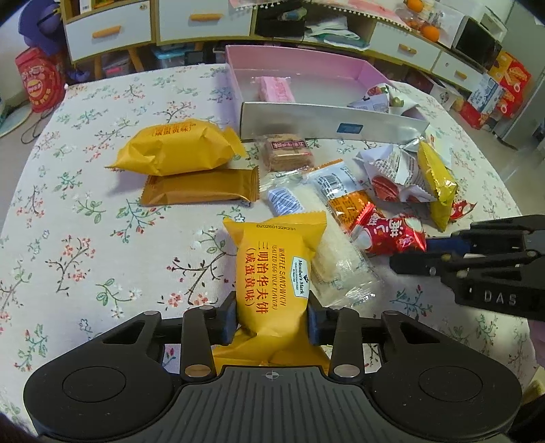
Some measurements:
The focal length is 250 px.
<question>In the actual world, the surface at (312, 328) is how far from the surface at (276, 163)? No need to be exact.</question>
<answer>distance from the surface at (312, 328) to the surface at (276, 163) is roughly 17 centimetres</answer>
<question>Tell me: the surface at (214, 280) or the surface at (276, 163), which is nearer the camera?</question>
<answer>Between the surface at (214, 280) and the surface at (276, 163), the one that comes first in depth is the surface at (214, 280).</answer>
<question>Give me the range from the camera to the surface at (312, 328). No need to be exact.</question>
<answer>The surface at (312, 328) is at a depth of 10 centimetres.</answer>
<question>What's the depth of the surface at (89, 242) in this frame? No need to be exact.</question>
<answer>Along the camera's viewing axis, the surface at (89, 242) is 18 centimetres out.</answer>
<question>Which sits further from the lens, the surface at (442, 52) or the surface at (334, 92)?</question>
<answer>Of the surface at (334, 92) and the surface at (442, 52), the more remote from the camera is the surface at (442, 52).</answer>
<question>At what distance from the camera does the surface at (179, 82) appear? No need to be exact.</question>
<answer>The scene depth at the surface at (179, 82) is 31 centimetres.</answer>
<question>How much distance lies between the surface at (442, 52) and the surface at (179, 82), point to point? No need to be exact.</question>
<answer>The surface at (179, 82) lies at a distance from the surface at (442, 52) of about 143 centimetres.</answer>
